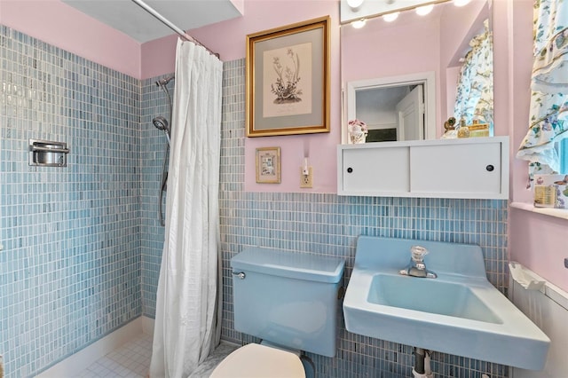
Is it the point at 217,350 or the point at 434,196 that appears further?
the point at 217,350

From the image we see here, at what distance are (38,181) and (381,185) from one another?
5.89ft

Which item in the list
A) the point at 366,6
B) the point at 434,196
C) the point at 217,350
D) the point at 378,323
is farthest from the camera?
the point at 217,350

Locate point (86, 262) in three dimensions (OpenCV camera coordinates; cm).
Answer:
(-125, 46, 158)

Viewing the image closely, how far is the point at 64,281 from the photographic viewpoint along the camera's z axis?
1.46 m

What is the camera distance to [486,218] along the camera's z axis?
1109 mm

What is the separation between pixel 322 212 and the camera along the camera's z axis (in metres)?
1.38

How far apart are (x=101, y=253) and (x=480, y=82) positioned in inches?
92.3

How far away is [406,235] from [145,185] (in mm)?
1822

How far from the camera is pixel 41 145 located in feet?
4.46

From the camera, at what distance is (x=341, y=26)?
132cm

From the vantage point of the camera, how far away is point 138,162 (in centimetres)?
192

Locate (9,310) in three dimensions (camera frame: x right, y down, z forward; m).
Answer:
(-1.37, 0.61, 1.24)

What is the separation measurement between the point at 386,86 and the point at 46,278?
209cm

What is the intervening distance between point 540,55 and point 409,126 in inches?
18.0

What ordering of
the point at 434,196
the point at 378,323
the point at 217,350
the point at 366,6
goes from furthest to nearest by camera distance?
the point at 217,350 → the point at 366,6 → the point at 434,196 → the point at 378,323

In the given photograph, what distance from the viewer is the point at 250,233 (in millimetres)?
1540

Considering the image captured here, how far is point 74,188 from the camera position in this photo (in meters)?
1.51

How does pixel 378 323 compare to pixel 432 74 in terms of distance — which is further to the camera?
pixel 432 74

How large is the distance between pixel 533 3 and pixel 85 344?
283 centimetres

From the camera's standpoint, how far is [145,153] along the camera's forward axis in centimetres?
192

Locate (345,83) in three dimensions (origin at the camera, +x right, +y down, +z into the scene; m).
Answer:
(0.33, -0.55, 1.31)

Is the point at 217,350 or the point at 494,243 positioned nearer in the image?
the point at 494,243
